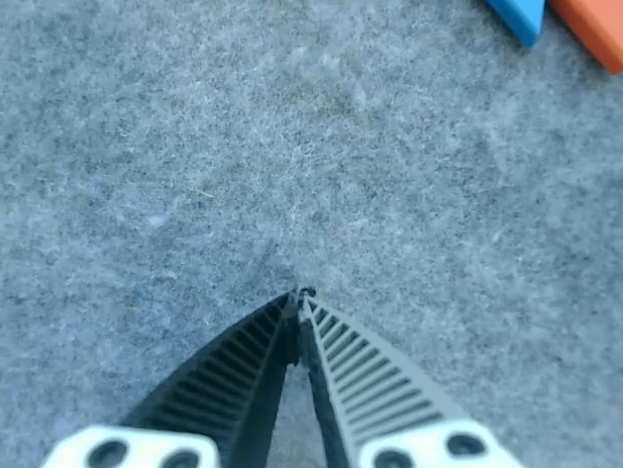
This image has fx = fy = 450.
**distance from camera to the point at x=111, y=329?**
14 cm

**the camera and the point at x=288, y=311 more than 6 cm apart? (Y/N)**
Y

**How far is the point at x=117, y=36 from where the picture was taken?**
14 cm

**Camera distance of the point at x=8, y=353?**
14 cm

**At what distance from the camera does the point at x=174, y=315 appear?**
13 cm

